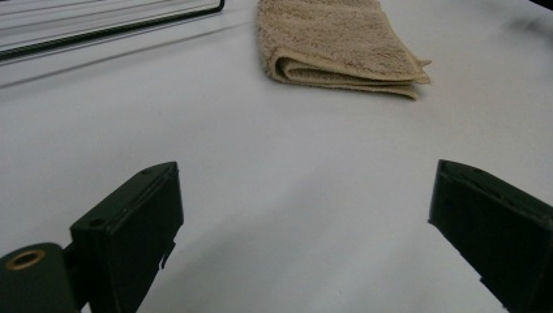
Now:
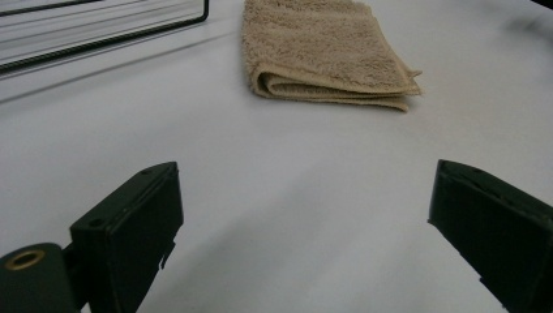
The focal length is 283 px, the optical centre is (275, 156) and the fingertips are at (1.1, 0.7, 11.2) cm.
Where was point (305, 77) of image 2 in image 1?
[321, 63]
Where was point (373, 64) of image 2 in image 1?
[384, 53]
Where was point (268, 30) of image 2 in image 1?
[283, 20]
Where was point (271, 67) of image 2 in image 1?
[289, 52]
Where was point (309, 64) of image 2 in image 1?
[324, 51]
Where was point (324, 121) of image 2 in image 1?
[338, 106]
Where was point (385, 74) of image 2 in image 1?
[396, 63]
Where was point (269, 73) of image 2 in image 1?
[286, 58]
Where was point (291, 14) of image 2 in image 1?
[304, 6]
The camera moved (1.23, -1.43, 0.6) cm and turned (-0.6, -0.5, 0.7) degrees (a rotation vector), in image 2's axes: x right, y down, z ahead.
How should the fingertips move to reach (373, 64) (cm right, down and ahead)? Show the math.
In image 1: (384, 53)
Lens distortion: small
Corrected for the turn = (384, 53) rotated by (0.6, 0.5, -0.7) degrees = (386, 48)
Parallax in y = 48 - 64 = -16 px
Pixels from centre = 48 - 156 = -108 px
Depth = (focal length * move down - pixels from centre * move ahead) / parallax = (283 * (-1.43) - (-108) * 0.6) / (-16) = (-404.69 - (-64.8)) / (-16) = -339.89 / (-16) = 21.2 cm
Right of the camera = (x - centre x) * depth / focal length = (373 - 275) * 21.2 / 283 = 7.3 cm
Down from the camera = (y - centre y) * depth / focal length = (64 - 156) * 21.2 / 283 = -6.9 cm
From the fingertips = (right, down, depth) - fingertips = (7.3, -6.9, 21.2) - (1.1, 0.7, 11.2) = (6.2, -7.6, 10.0) cm
Between the fingers? no
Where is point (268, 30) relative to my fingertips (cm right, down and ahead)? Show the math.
In image 1: (283, 20)
Lens distortion: small
Corrected for the turn = (283, 20) rotated by (0.6, 0.5, -0.7) degrees = (284, 16)
Parallax in x = 284 - 268 = 16 px
Pixels from centre = 284 - 275 = 9 px
Depth = (focal length * move right - pixels from centre * move ahead) / parallax = (283 * 1.23 - 9 * 0.6) / 16 = (348.09 - 5.4) / 16 = 342.69 / 16 = 21.4 cm
Right of the camera = (x - centre x) * depth / focal length = (268 - 275) * 21.4 / 283 = -0.5 cm
Down from the camera = (y - centre y) * depth / focal length = (30 - 156) * 21.4 / 283 = -9.5 cm
From the fingertips = (right, down, depth) - fingertips = (-0.5, -9.5, 21.4) - (1.1, 0.7, 11.2) = (-1.6, -10.2, 10.2) cm
Between the fingers? no
